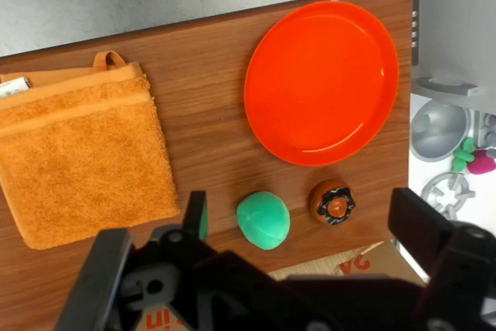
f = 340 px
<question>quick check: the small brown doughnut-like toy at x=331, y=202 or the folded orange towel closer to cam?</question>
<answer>the folded orange towel</answer>
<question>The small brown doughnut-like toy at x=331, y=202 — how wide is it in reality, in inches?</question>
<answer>about 2.4 in</answer>
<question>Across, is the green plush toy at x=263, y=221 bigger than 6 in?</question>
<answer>no</answer>
